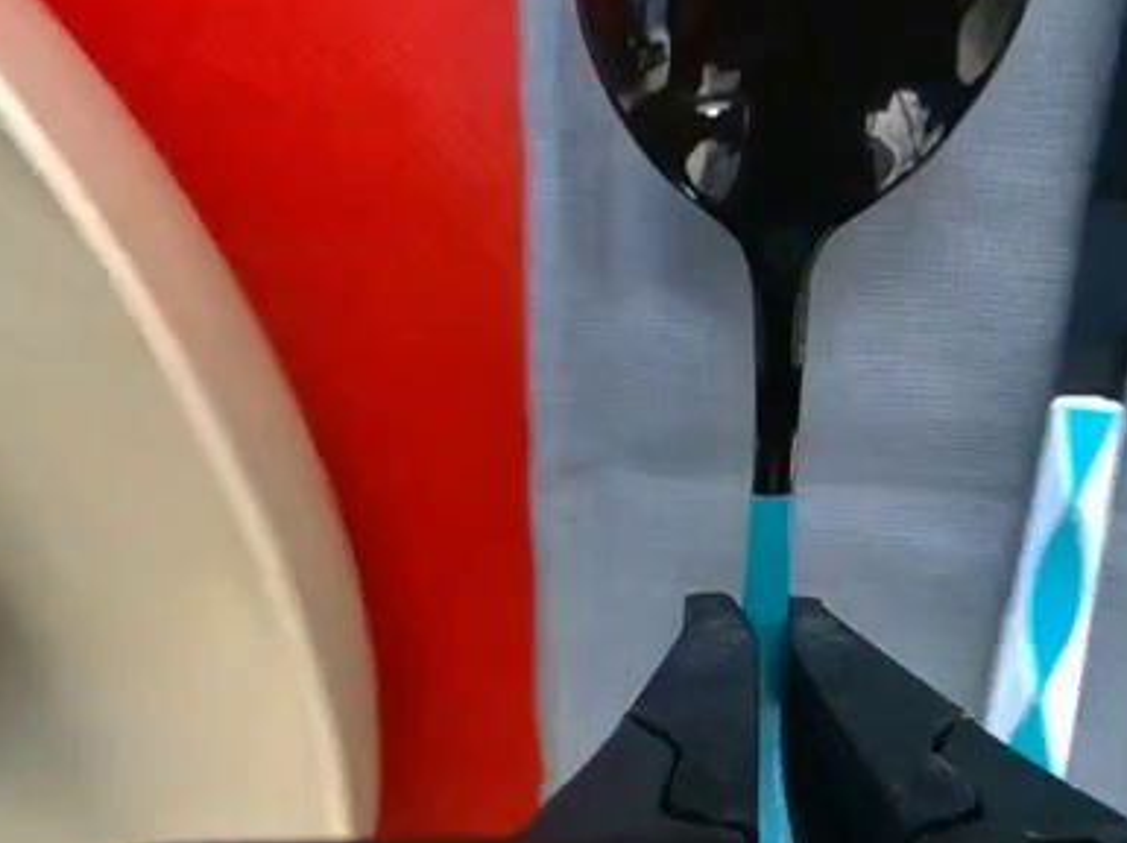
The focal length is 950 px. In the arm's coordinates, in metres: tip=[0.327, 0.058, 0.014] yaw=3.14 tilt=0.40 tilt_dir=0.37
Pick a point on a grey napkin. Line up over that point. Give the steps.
Grey napkin: pixel (905, 381)
Going straight down, the gripper lands at: (803, 582)
Offset right in the picture ≈ 0.009 m
Offset up in the picture ≈ 0.027 m
Picture right, in the arm's axes = (cos(yaw), sin(yaw)) = (cos(3.14), sin(3.14)) = (-1.000, 0.002)
Picture up, in the arm's axes = (-sin(yaw), cos(yaw)) = (-0.002, -1.000)
Move = offset right * picture right + offset up * picture up = 0.009 * (-1.000, 0.002) + 0.027 * (-0.002, -1.000) = (-0.009, -0.027) m
Goal = tip + move = (0.327, 0.058) + (-0.009, -0.027) = (0.318, 0.031) m
Length of the move = sqrt((-0.009)^2 + (-0.027)^2) = 0.028 m
Already lined up (within 0.02 m)? 0.028 >= 0.02, so no
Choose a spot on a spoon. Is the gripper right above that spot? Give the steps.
Spoon: pixel (803, 60)
Going straight down, the gripper lands at: (803, 582)
Offset right in the picture ≈ 0.000 m
Offset up in the picture ≈ 0.061 m
Picture right, in the arm's axes = (cos(yaw), sin(yaw)) = (cos(3.14), sin(3.14)) = (-1.000, 0.002)
Picture up, in the arm's axes = (-sin(yaw), cos(yaw)) = (-0.002, -1.000)
Move = offset right * picture right + offset up * picture up = 0.000 * (-1.000, 0.002) + 0.061 * (-0.002, -1.000) = (0.000, -0.061) m
Goal = tip + move = (0.327, 0.058) + (0.000, -0.061) = (0.327, -0.003) m
Length of the move = sqrt(0.000^2 + (-0.061)^2) = 0.061 m
Lined up (within 0.02 m)? 0.061 >= 0.02, so no
